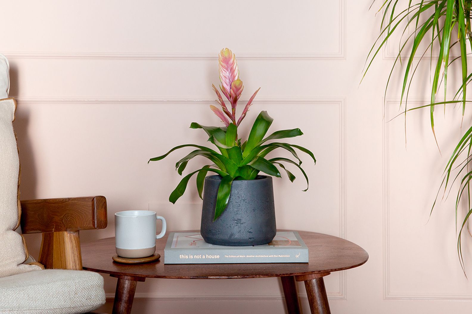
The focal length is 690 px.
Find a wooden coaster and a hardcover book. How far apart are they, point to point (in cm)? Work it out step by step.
Wooden coaster: pixel (137, 260), depth ≈ 137.0 cm
Hardcover book: pixel (234, 254), depth ≈ 136.8 cm
Offset in the image plane ≈ 19.5 cm
Depth offset = 137.0 − 136.8 = 0.2 cm
Straight-line distance = √(offset in the image plane² + depth offset²) = √(19.5² + 0.2²) = 19.5 cm
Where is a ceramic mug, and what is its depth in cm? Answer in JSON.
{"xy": [137, 233], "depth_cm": 138.3}
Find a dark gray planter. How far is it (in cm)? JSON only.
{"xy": [240, 213], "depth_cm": 140.7}
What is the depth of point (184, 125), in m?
1.831
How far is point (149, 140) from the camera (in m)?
1.832
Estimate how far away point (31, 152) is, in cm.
182.1
